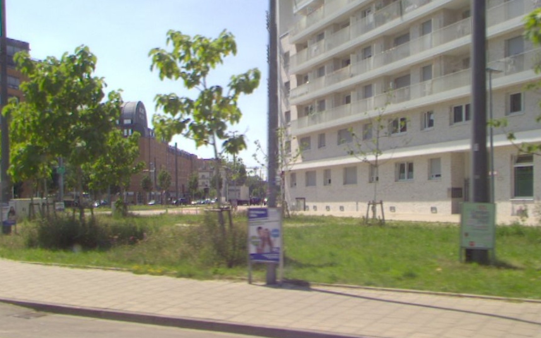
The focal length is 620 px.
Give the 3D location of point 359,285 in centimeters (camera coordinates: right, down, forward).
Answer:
(145, 183, 1003)

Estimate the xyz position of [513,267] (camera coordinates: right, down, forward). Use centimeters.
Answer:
(472, 185, 1200)

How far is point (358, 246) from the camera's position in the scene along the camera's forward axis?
16.5 m

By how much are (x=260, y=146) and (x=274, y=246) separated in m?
25.6

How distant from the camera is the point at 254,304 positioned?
8.80 meters

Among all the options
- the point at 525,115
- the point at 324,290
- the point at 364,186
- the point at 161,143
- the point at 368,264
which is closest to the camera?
the point at 324,290

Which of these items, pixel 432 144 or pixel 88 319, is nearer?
pixel 88 319

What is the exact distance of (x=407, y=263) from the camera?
36.1ft

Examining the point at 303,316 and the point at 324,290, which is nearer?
the point at 303,316

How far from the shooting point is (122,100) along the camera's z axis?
65.2 ft

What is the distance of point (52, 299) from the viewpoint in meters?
9.67

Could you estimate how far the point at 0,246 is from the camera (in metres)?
17.5

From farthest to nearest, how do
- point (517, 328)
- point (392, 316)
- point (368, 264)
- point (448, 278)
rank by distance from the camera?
point (368, 264)
point (448, 278)
point (392, 316)
point (517, 328)

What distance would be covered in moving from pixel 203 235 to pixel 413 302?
5241 millimetres

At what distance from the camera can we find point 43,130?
19.0 m

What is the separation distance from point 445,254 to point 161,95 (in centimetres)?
744

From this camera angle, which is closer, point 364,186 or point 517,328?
point 517,328

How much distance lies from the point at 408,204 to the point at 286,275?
33.1 m

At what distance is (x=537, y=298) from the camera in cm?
859

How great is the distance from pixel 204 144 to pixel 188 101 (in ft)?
4.03

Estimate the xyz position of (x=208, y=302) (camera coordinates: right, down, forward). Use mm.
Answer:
(-910, 1892, 8998)

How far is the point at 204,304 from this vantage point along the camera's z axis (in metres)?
8.83

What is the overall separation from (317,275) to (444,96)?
29.2 meters
